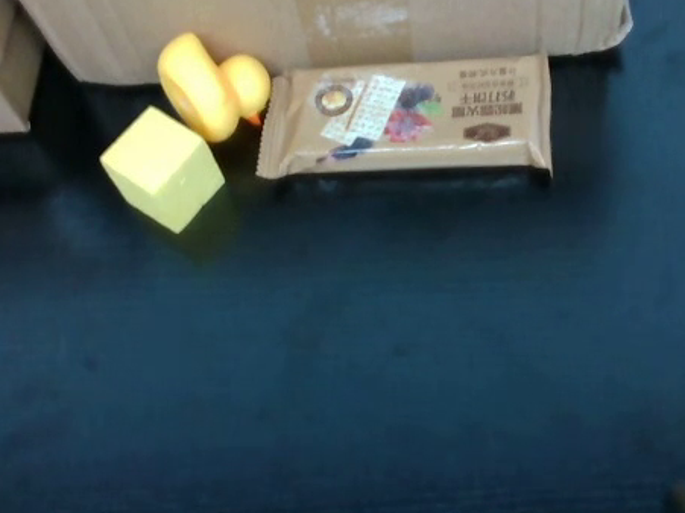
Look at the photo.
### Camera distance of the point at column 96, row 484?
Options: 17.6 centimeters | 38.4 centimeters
38.4 centimeters

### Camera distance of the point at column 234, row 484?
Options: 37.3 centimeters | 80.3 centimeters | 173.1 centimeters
37.3 centimeters

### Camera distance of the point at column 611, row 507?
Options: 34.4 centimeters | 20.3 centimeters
34.4 centimeters

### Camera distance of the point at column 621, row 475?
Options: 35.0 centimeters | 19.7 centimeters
35.0 centimeters

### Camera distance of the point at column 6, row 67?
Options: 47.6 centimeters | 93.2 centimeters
47.6 centimeters

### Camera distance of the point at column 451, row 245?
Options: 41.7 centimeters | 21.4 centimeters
41.7 centimeters

